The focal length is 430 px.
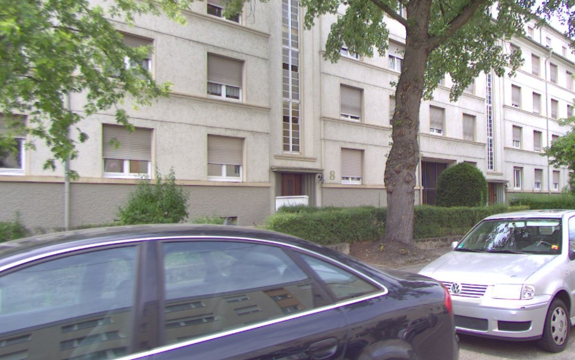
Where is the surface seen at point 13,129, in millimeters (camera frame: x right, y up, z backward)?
(-4235, 753, -7064)

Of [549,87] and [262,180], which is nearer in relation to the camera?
[262,180]

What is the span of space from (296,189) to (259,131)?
3.20 m

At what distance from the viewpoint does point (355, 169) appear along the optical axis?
2093 centimetres

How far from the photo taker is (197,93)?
53.0 ft

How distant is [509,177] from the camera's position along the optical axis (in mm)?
29674

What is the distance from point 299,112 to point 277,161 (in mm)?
2693

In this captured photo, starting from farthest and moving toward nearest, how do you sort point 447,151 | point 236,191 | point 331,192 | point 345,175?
point 447,151, point 345,175, point 331,192, point 236,191

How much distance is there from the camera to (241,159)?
56.6 ft

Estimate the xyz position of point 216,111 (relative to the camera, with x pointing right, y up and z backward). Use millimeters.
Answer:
(-2667, 2482, -16525)

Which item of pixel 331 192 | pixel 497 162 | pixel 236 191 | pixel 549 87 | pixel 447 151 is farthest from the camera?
pixel 549 87

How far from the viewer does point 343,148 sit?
20.5 metres

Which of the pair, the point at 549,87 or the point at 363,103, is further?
the point at 549,87

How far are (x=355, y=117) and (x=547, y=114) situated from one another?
22.1 meters

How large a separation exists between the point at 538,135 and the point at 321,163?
23343 millimetres

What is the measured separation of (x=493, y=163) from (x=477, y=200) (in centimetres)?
1508

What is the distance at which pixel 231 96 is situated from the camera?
17584 millimetres

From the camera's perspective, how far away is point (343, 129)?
2034cm

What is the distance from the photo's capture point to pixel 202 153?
16.1 meters

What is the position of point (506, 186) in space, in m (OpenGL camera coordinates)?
(15.77, -0.46, -29.54)

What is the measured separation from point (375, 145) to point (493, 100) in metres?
13.7

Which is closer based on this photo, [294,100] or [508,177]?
[294,100]

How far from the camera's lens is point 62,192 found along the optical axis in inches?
530
